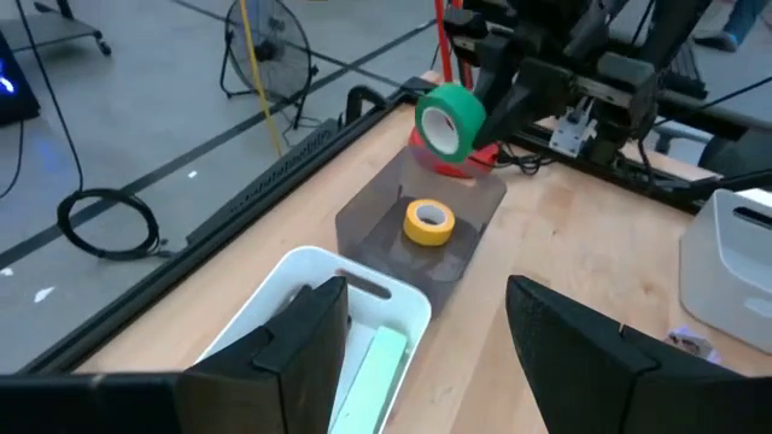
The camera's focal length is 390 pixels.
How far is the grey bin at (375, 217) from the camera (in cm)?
49.3
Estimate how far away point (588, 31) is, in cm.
29.1
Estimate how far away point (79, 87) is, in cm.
218.6
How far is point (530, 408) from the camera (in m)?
0.360
